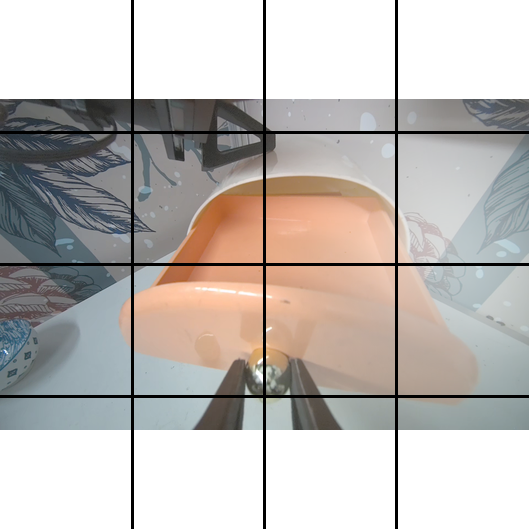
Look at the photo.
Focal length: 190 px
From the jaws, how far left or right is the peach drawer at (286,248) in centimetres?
Right 2 cm
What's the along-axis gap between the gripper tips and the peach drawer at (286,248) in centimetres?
10 cm
